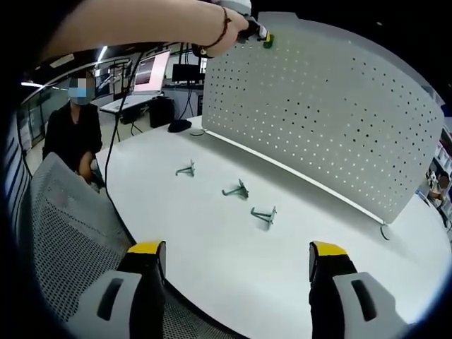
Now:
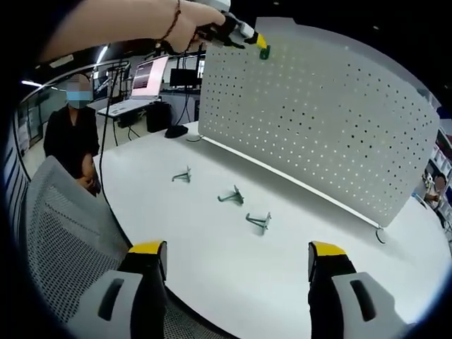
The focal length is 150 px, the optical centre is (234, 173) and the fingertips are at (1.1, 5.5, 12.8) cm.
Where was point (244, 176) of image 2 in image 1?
[249, 170]
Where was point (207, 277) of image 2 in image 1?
[211, 274]
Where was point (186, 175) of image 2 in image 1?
[189, 169]
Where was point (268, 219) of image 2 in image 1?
[274, 214]
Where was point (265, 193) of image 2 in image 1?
[271, 187]
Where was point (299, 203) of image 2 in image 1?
[304, 197]
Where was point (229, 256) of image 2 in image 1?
[233, 251]
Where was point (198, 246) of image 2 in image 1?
[201, 241]
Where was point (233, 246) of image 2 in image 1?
[237, 242]
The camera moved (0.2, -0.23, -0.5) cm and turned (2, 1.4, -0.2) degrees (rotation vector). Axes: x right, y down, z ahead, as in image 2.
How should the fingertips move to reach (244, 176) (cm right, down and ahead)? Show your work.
In image 1: (249, 170)
Lens distortion: small
With the camera's turn undone = (249, 170) rotated by (-2, -1.4, 0.2) degrees = (245, 175)
Shift in x = 245 - 244 = 1 px, too small to triangulate
Depth by eye ≈ 37.4 cm
Right of the camera ≈ 2.6 cm
Down from the camera ≈ 0.9 cm
Offset = (right, down, depth) - fingertips = (2.6, 0.9, 37.4) - (1.1, 5.5, 12.8) = (1.5, -4.6, 24.6) cm
Would closing now pinch that exact spot? no
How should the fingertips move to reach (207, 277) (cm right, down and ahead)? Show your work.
In image 1: (211, 274)
Lens distortion: too large to triangulate
Depth by eye ≈ 16.5 cm
Right of the camera ≈ -3.6 cm
Down from the camera ≈ 14.3 cm
Offset = (right, down, depth) - fingertips = (-3.6, 14.3, 16.5) - (1.1, 5.5, 12.8) = (-4.7, 8.8, 3.7) cm
Would closing now pinch that exact spot? no
